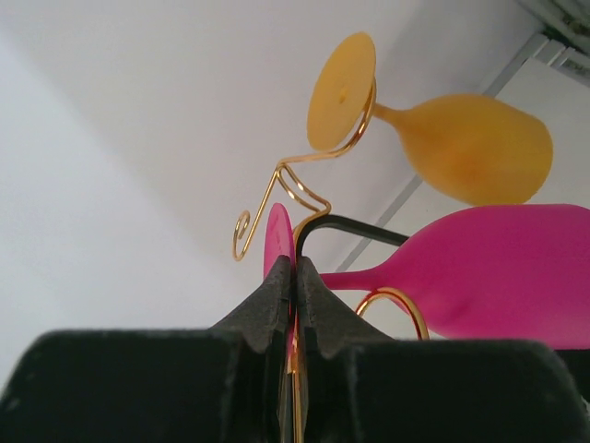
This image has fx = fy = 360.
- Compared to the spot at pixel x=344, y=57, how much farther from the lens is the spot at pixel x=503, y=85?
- ~10 inches
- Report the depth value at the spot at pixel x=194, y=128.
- ~19 inches
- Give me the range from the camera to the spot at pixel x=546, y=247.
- ~6 inches
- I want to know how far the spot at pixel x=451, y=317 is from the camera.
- ~6 inches
